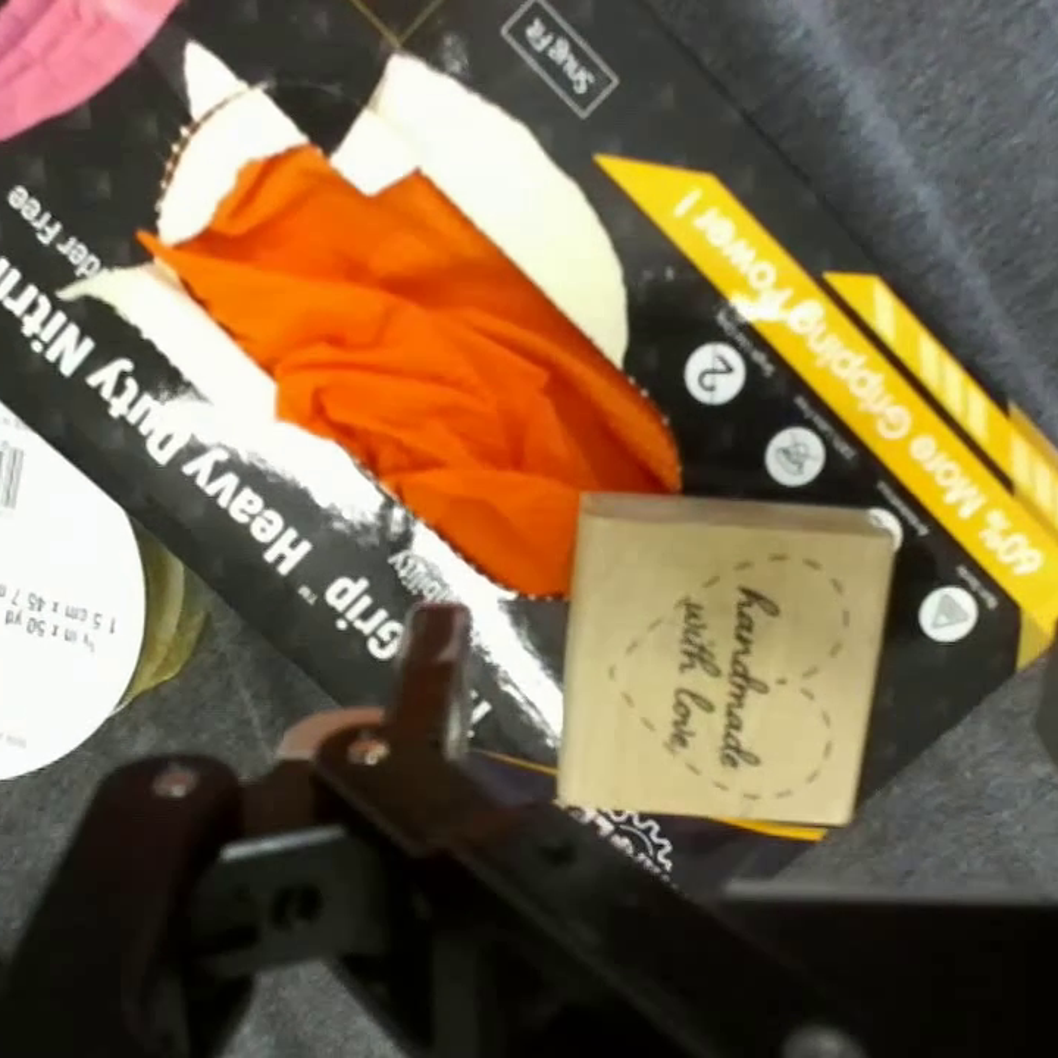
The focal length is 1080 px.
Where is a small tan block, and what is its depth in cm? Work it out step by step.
Position in the image: (726, 612)
Endpoints: (715, 814), (737, 502)
Span in pixels = √((737 − 715)² + (814 − 502)²) = 313 px
Actual span ≈ 5.5 cm
Distance from the camera = focal length × actual span ÷ span in pixels = 1080 × 5.5 ÷ 313 = 19.0 cm
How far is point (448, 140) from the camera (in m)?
0.18
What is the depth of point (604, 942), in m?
0.08
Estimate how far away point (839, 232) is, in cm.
18.5
